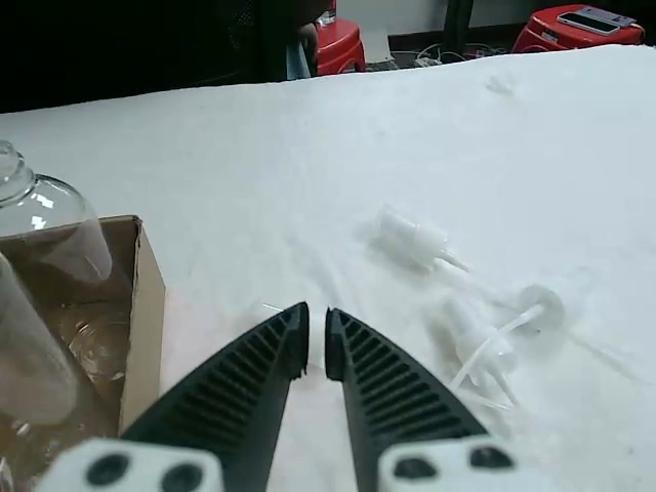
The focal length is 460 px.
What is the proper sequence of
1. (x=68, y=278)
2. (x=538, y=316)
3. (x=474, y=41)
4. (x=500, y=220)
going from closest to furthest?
(x=68, y=278)
(x=538, y=316)
(x=500, y=220)
(x=474, y=41)

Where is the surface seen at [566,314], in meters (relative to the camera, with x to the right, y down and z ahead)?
(0.108, 0.032, 0.219)

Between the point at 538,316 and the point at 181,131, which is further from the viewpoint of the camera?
the point at 181,131

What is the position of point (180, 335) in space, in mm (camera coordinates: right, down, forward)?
(-77, 44, 228)

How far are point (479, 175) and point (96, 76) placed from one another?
0.44m

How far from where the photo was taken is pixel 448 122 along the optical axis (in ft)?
1.18

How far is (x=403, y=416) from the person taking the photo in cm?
9.0

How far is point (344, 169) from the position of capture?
320 mm

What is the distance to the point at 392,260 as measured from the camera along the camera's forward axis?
0.26 meters

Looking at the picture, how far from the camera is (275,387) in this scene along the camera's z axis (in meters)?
0.11

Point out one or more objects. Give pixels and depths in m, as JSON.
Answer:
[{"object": "box", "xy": [145, 297], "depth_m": 0.196}]

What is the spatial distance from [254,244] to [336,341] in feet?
0.52

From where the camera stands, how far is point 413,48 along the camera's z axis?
6.465 ft

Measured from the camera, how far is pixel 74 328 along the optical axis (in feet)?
0.71

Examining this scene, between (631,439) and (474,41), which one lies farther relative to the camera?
(474,41)

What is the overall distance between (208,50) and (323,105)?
0.792 ft

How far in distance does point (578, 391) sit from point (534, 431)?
0.03 metres

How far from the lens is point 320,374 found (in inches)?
8.34
